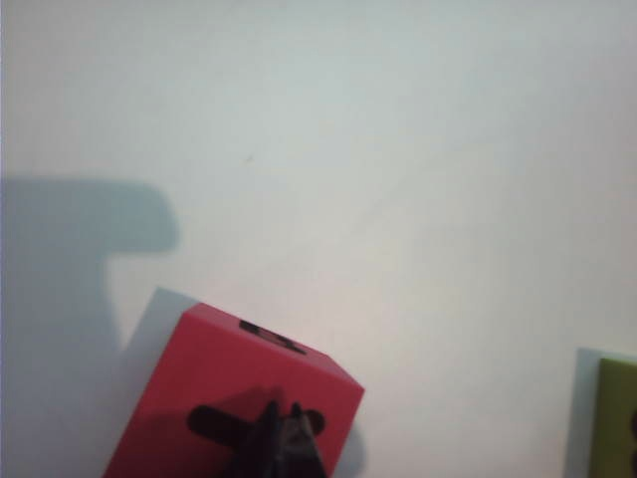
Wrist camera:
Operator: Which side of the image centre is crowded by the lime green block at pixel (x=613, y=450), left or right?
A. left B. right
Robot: B
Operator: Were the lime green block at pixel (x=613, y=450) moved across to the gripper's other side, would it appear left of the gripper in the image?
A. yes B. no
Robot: A
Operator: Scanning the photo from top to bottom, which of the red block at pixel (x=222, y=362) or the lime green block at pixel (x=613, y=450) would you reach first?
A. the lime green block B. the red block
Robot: B
